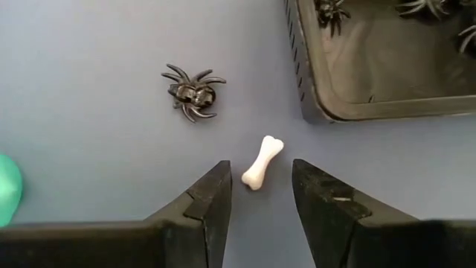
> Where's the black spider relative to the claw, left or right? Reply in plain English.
The side of the gripper that the black spider is on is the left.
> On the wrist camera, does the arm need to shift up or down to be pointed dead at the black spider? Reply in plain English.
To point straight at the black spider, the robot's hand shifts in its camera picture up.
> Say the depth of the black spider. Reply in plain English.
Along the camera's viewing axis, the black spider is 11.8 centimeters out.
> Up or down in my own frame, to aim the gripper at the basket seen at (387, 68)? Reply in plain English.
In gripper coordinates, pointing straight at the basket seen at (387, 68) requires the gripper to move up.
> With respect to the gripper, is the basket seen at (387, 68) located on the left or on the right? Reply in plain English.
For alignment with the basket, the direction of travel is right.
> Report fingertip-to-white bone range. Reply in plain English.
From the end effector fingertips to the white bone it is 0.6 centimeters.
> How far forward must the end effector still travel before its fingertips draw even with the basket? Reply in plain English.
Along the tool axis, the basket sits beyond the tool tip by 3.5 centimeters.
